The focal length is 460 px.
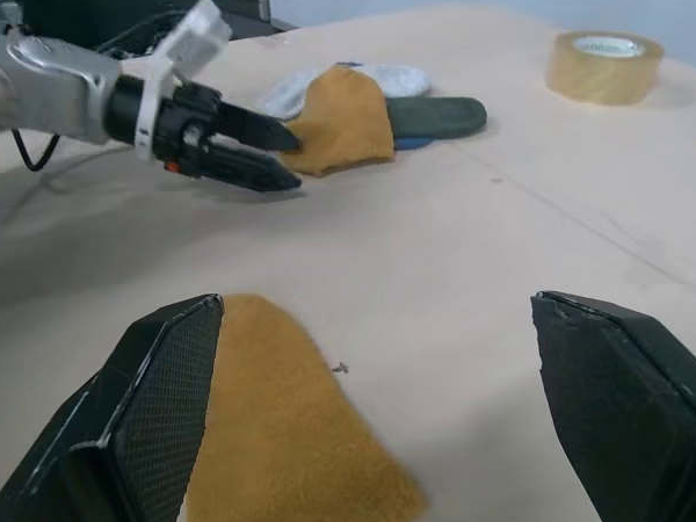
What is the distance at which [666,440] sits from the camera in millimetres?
61

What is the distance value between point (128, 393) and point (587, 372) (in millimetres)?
73

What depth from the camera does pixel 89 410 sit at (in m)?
0.059

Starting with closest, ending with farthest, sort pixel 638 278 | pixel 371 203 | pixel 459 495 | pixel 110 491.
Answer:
pixel 110 491 → pixel 459 495 → pixel 638 278 → pixel 371 203

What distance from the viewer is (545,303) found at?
95mm

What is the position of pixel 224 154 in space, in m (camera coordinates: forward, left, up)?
(0.305, 0.083, 0.071)

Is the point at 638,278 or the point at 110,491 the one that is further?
the point at 638,278

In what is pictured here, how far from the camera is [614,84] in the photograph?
453 mm

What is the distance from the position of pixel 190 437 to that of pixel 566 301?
7.5 cm

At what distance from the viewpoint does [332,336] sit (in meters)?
0.238

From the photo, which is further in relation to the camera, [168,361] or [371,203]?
[371,203]

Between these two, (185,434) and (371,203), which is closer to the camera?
(185,434)

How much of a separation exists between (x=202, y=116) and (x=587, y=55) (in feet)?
1.259

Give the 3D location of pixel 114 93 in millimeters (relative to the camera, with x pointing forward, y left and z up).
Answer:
(293, 154, 110)

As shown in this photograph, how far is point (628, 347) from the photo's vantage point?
0.231 feet

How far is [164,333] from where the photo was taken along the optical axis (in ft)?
0.239

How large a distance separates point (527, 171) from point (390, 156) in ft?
0.359

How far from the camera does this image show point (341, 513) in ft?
0.552

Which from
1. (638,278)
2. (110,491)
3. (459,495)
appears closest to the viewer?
(110,491)

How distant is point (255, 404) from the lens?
204 mm

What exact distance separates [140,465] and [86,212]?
0.320m

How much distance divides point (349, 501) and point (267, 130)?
0.273 m

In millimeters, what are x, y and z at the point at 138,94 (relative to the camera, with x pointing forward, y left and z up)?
(295, 138, 110)
